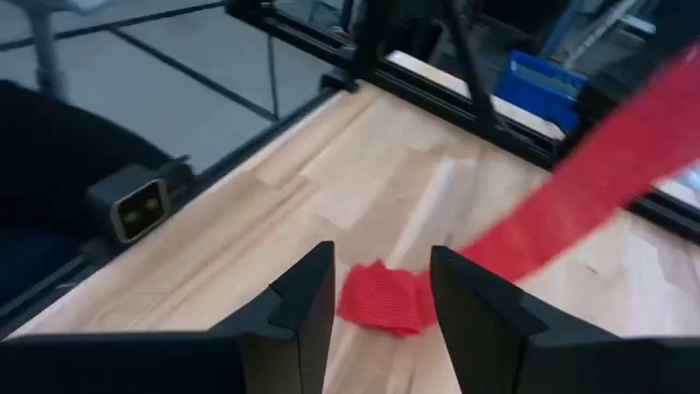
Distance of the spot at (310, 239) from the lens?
That's 33.5 cm.
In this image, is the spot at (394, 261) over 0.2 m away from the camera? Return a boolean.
true
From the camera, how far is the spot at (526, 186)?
The spot at (526, 186) sits about 49.8 cm away.
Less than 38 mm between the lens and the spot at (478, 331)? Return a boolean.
false
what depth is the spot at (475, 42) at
Approximately 253.3 cm.
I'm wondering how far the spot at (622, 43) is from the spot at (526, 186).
roughly 412.7 cm
